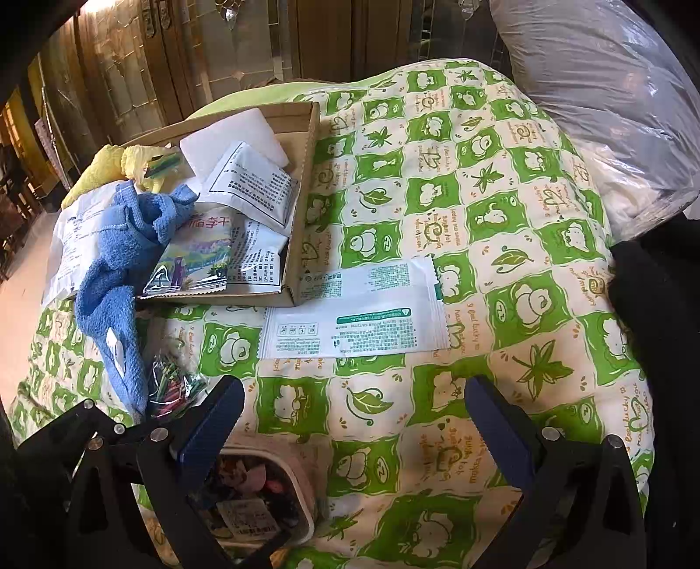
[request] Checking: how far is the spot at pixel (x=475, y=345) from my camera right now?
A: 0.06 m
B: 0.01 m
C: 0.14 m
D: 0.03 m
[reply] C
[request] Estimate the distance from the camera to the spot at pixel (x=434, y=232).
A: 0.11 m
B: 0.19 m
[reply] B
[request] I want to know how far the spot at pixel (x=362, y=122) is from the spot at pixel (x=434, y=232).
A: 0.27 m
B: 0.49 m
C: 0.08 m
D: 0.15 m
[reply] D
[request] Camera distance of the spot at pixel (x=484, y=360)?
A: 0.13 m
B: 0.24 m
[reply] A
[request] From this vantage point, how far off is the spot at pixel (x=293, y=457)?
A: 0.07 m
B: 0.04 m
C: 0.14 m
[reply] C
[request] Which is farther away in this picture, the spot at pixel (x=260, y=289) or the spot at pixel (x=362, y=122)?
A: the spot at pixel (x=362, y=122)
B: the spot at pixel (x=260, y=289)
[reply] A
